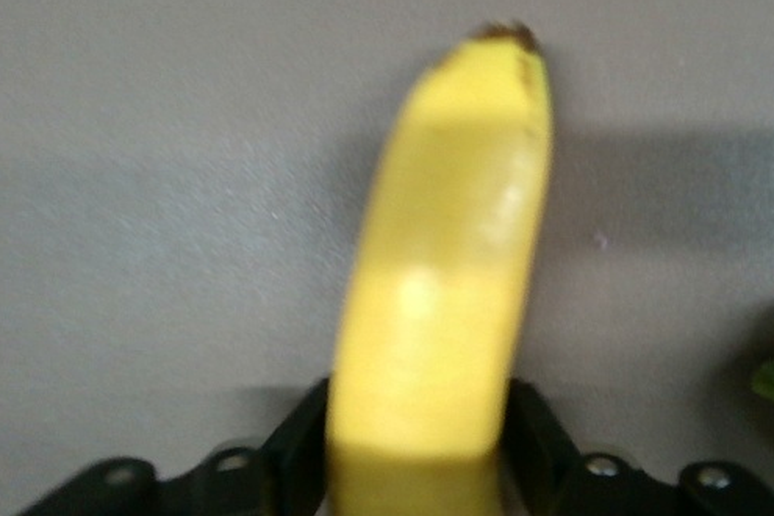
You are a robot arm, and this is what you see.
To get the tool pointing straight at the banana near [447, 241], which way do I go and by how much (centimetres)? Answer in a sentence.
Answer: Translate 0.7 cm right and 5.8 cm up.
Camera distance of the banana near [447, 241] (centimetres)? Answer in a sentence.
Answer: It's 11.8 cm away.
